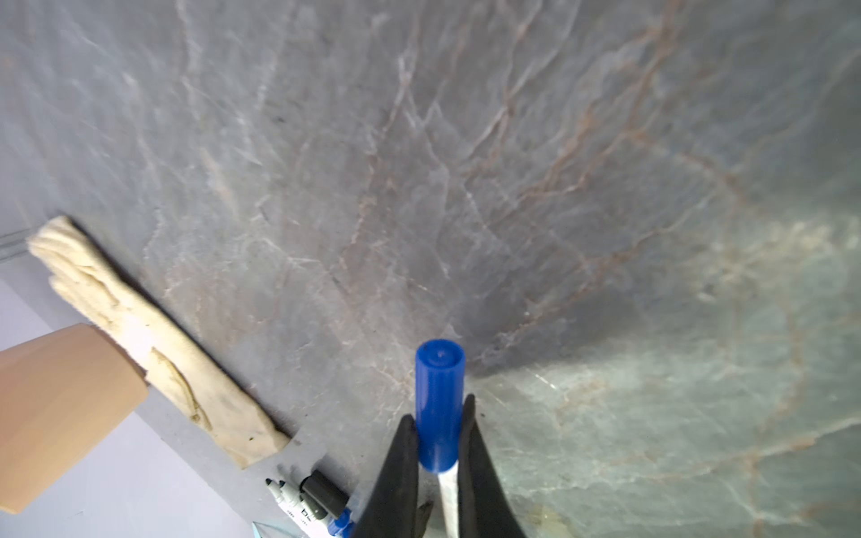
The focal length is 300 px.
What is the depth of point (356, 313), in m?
0.118
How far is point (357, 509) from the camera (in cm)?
23.4
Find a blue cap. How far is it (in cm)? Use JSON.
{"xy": [441, 359], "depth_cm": 7.7}
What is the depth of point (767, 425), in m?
0.070
